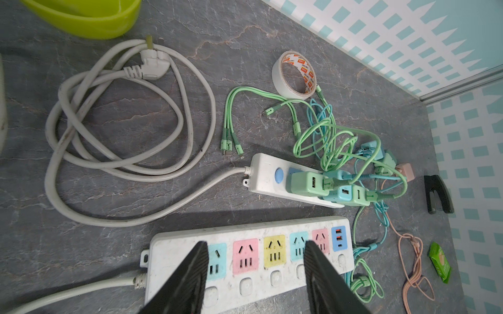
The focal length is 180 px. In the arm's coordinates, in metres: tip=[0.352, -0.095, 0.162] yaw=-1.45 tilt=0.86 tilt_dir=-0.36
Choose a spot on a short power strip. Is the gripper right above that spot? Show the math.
Short power strip: at (255, 266)
Going straight down, the gripper lands at: (199, 224)
Offset right in the image ≈ 0.064 m
Offset up in the image ≈ -0.046 m
Image right, in the arm's axes = (cos(yaw), sin(yaw)) = (cos(-1.45), sin(-1.45)) = (0.121, -0.993)
Image up, in the arm's axes = (-sin(yaw), cos(yaw)) = (0.993, 0.121)
Move = offset right × image right + offset up × image up = 0.064 × (0.121, -0.993) + (-0.046) × (0.993, 0.121) = (-0.038, -0.069) m
Goal = tip + move = (0.352, -0.095) + (-0.038, -0.069) = (0.314, -0.164) m
Length of the move = √((-0.038)² + (-0.069)²) = 0.079 m
Lined up (within 0.02 m)? 0.079 ≥ 0.02, so no
